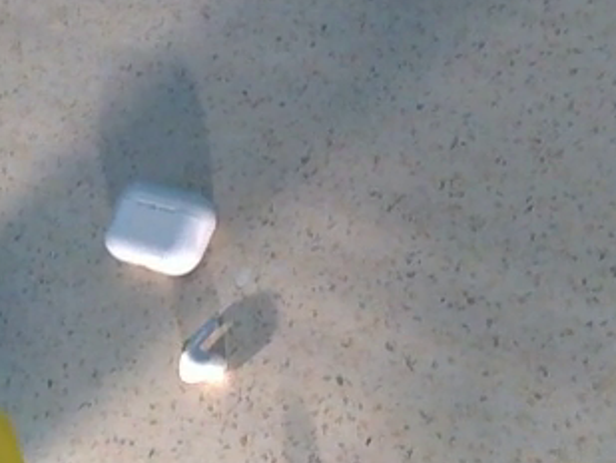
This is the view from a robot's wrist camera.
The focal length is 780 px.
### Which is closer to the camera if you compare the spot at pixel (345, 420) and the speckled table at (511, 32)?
spot at pixel (345, 420)

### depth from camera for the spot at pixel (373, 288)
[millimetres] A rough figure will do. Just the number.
372

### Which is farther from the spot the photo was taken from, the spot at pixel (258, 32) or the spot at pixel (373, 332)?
spot at pixel (258, 32)

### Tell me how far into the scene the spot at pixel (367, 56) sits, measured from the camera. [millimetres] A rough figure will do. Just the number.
427

